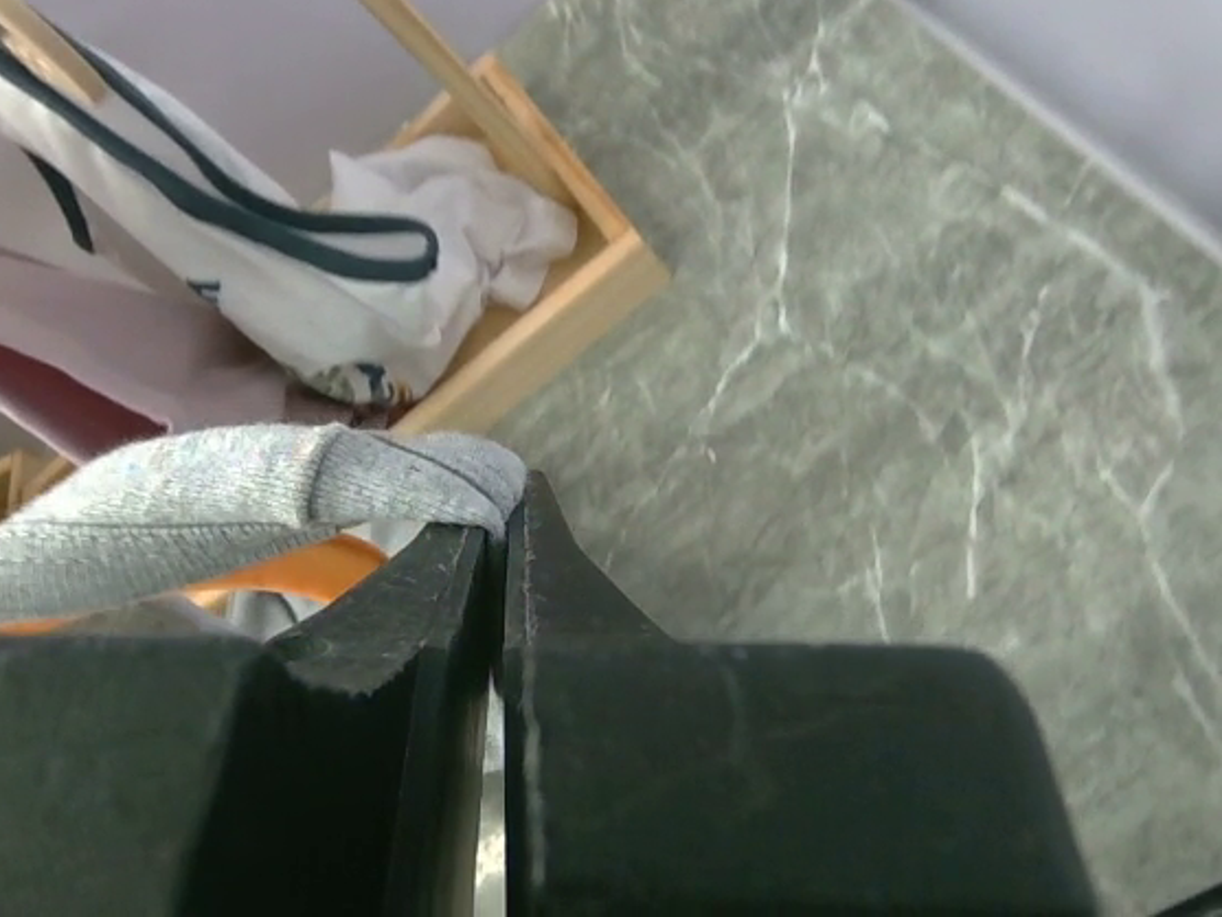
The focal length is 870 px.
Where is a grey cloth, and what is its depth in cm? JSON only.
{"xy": [156, 516], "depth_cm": 11.8}
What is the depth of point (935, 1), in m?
0.561
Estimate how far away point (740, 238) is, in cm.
55.6
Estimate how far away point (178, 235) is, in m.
0.388
